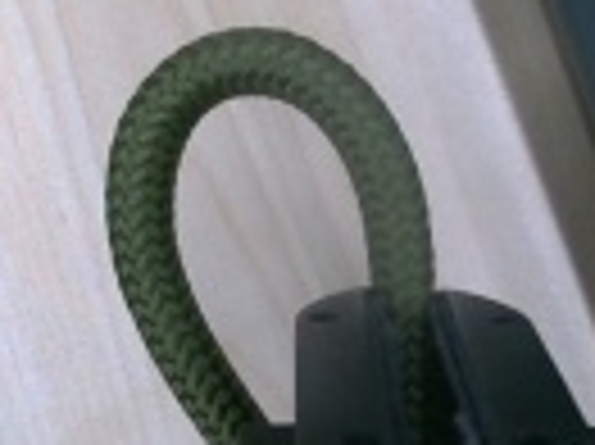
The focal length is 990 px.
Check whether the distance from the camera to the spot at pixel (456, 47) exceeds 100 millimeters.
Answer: yep
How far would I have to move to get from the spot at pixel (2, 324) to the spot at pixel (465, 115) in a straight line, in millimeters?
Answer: 88
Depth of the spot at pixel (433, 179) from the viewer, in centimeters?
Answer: 16.2
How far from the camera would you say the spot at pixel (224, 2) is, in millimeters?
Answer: 168
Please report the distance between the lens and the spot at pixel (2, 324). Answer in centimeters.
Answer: 17.4
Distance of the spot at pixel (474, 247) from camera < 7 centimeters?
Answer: nope
